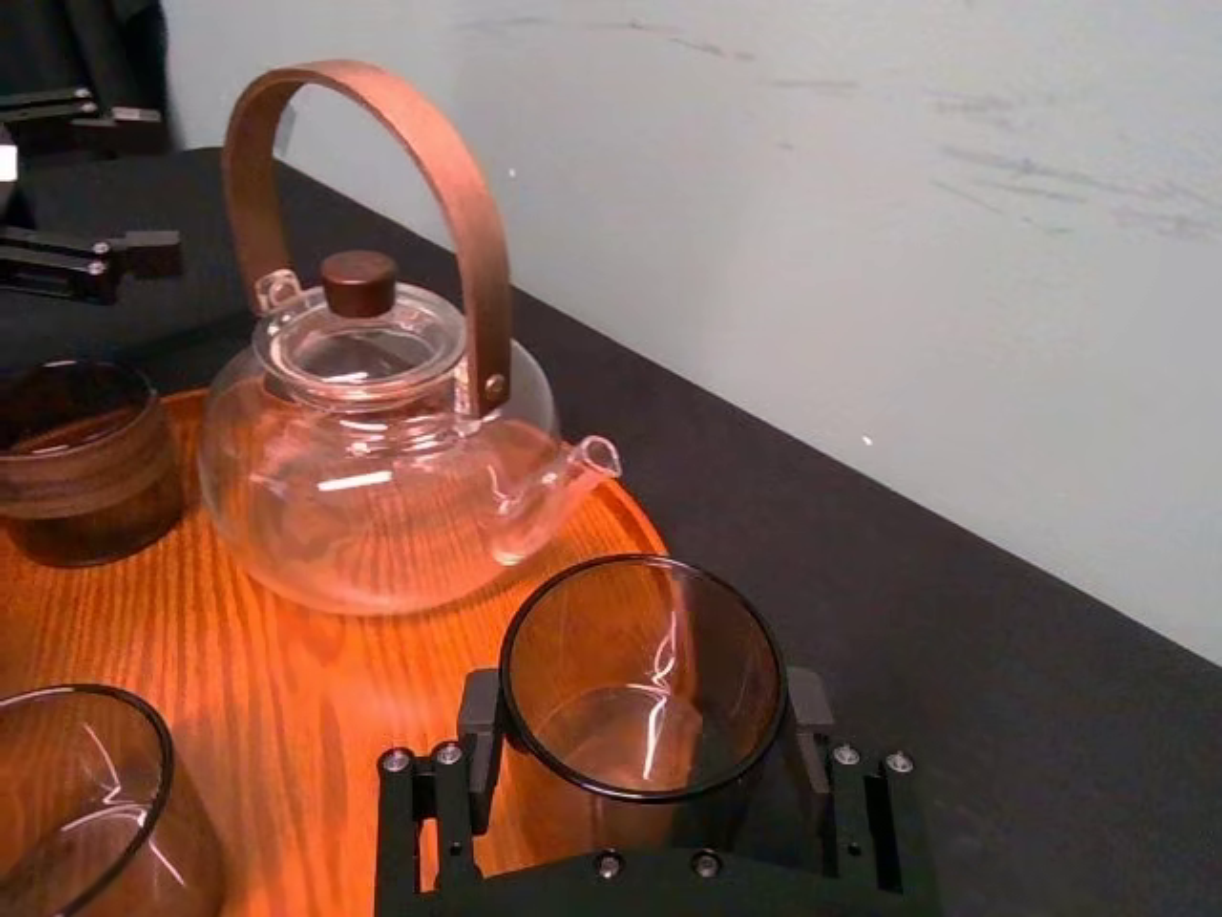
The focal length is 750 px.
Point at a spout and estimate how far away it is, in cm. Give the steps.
Location: (545, 501)
Edges: (533, 478), (568, 516)
Span in pixels = sqrt((568 - 533)**2 + (516 - 478)**2) = 52 px
True span ~ 2.0 cm
Depth = focal length * true span / span in pixels = 750 * 2.0 / 52 = 28.8 cm
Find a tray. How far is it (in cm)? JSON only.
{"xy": [281, 698], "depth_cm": 26.4}
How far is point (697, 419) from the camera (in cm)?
43.0
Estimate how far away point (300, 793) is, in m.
0.237
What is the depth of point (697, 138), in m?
0.400
